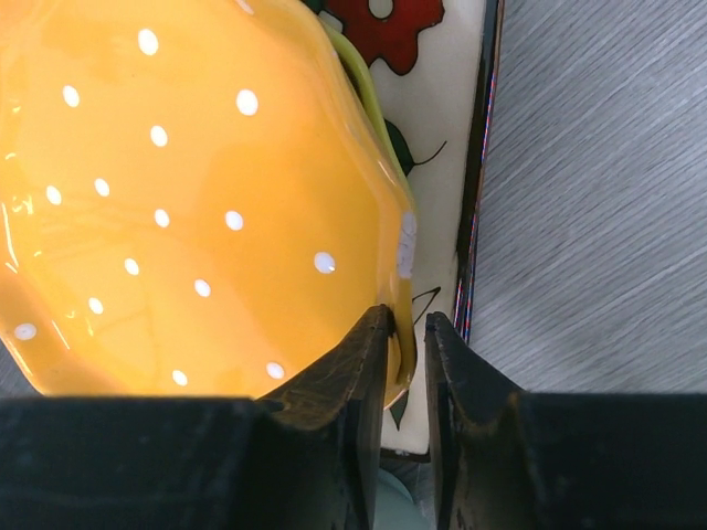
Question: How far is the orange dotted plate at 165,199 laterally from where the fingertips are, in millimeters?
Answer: Approximately 84mm left.

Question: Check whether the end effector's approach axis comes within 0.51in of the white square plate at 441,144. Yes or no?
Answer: no

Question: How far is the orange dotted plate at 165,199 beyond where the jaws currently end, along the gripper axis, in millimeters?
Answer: About 41mm, forward only.

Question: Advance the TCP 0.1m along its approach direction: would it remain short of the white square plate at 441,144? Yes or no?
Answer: no

